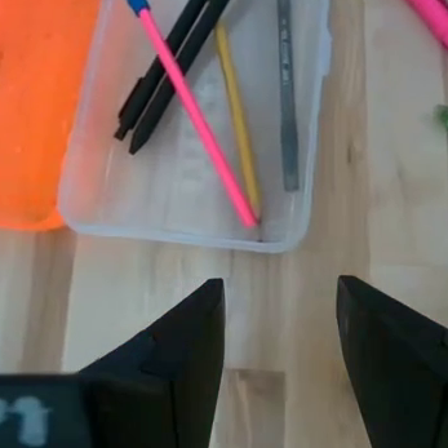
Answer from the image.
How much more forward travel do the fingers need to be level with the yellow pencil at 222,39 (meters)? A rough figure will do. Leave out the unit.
0.19
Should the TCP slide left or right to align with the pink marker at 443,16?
right
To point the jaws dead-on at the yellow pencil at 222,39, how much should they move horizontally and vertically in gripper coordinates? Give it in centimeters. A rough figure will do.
left by 3 and up by 8
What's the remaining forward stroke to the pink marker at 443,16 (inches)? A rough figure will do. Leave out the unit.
7
